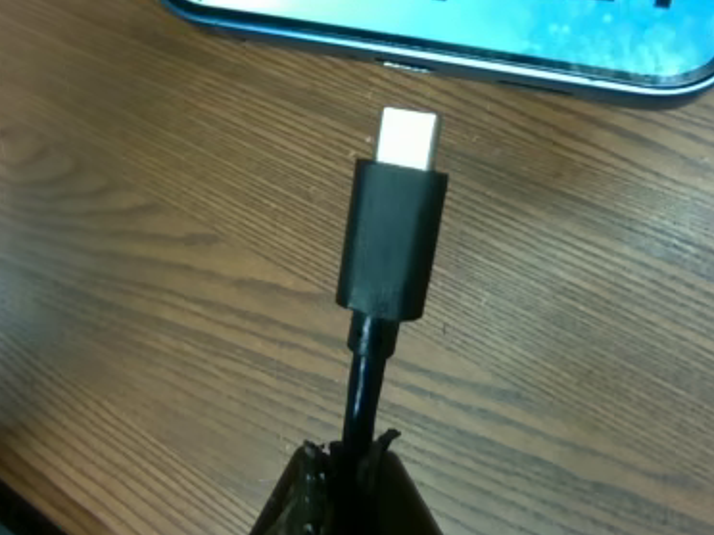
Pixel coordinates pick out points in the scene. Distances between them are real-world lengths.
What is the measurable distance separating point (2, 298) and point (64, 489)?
0.422 ft

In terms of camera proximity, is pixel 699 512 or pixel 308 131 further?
pixel 308 131

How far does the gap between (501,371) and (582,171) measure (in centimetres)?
9.7

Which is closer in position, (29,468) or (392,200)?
(392,200)

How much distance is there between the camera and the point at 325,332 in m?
0.318

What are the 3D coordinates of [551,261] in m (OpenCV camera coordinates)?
(0.087, -0.003, 0.278)

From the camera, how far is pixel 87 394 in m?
0.376

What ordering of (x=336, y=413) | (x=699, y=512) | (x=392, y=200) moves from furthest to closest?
1. (x=336, y=413)
2. (x=699, y=512)
3. (x=392, y=200)

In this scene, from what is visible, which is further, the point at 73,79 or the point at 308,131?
the point at 73,79

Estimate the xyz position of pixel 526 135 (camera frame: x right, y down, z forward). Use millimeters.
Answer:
(78, -61, 284)

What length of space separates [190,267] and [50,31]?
0.188 metres

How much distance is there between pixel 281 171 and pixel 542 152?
0.134 metres

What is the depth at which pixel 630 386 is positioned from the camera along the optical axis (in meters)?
0.265

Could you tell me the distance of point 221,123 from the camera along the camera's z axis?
34.5cm

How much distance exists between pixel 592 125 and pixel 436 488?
181 mm

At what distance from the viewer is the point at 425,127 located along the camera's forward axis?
0.282ft

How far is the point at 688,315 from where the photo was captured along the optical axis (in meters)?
0.258

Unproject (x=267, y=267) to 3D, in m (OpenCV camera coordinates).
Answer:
(-0.047, 0.000, 0.332)

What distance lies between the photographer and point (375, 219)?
0.087 meters

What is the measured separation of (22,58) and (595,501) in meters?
0.423

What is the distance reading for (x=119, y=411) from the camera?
0.366 meters

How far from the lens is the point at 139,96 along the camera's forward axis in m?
0.367

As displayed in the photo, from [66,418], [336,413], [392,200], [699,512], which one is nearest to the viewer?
[392,200]
